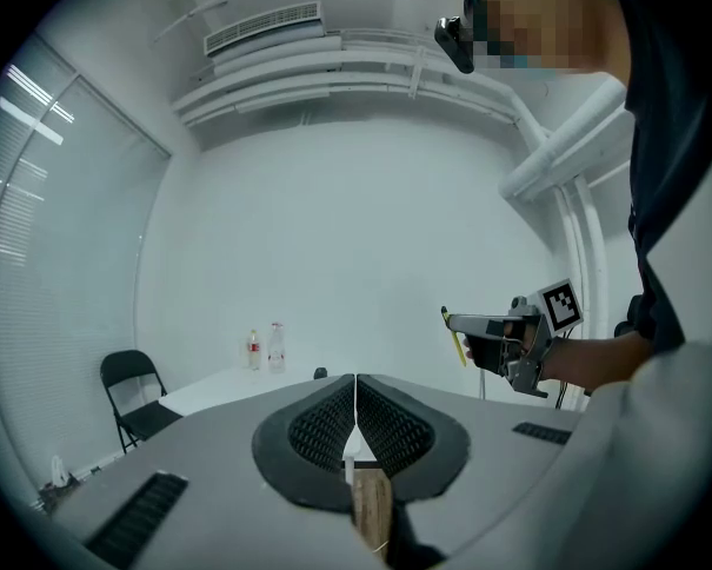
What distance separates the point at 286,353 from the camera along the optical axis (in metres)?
0.996

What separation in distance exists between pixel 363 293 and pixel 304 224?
58.6cm

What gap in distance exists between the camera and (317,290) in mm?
1038

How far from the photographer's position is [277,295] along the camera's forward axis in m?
1.037

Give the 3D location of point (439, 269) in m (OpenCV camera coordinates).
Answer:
(0.519, -0.100, 1.044)

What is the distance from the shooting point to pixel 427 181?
1123 millimetres

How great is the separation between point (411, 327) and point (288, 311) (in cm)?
73.6

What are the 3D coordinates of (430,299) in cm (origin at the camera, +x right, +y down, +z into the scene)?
(44.6, 8.8, 102.2)

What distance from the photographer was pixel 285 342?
3.293ft

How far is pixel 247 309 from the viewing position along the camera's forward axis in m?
1.027

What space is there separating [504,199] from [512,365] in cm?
154.8

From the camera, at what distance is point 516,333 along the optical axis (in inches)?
7.59

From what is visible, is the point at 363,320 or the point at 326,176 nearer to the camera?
the point at 363,320

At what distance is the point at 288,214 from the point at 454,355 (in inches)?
55.16

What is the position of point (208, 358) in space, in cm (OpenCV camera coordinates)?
(-103.6, 51.8, 98.3)

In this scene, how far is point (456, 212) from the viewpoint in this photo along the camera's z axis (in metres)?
1.092

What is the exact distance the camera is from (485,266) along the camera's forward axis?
3.422 ft

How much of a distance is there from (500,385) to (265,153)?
8.321ft

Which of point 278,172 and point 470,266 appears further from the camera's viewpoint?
point 278,172

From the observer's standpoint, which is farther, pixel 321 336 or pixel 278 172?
pixel 278 172

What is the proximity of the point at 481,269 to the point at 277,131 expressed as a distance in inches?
79.31
